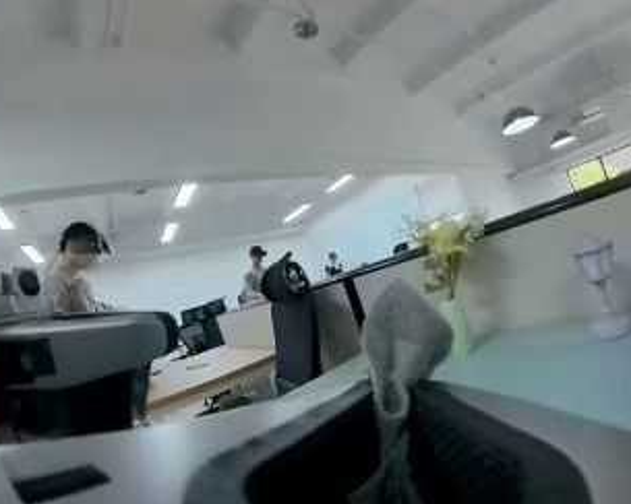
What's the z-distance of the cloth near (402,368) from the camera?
0.3 ft
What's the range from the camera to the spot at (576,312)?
1.6 ft
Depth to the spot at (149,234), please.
17.4 ft
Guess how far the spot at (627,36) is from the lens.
8.6 ft
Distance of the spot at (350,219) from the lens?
17.9 ft
